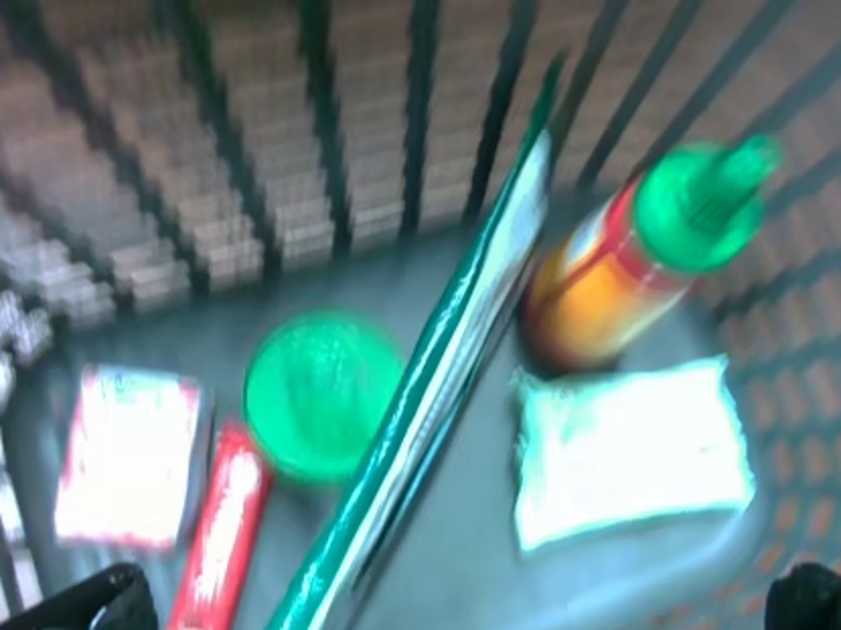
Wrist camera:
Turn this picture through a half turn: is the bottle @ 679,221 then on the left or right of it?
Left.
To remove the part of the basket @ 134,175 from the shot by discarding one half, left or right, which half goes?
Left.
